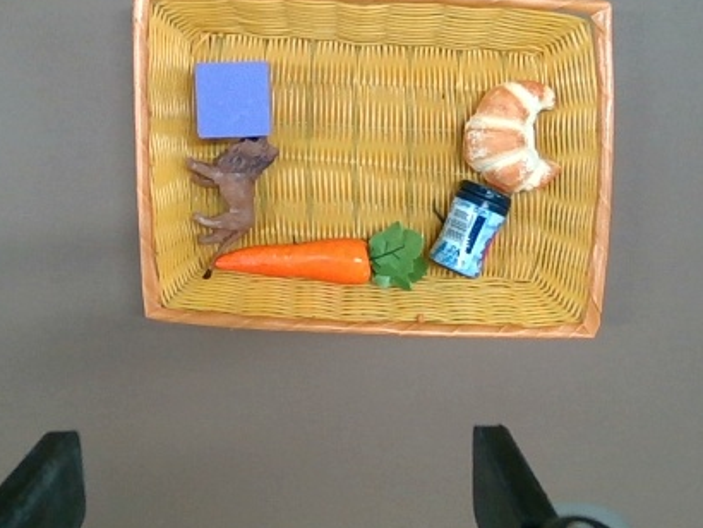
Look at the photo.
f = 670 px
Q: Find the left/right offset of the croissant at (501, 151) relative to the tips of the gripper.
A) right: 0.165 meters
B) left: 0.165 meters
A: A
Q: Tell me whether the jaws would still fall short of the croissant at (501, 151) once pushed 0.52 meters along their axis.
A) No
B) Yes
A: A
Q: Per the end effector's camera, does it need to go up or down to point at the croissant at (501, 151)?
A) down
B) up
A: B
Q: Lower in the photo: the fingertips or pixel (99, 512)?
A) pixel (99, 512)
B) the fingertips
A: A
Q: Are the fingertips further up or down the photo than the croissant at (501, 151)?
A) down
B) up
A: A
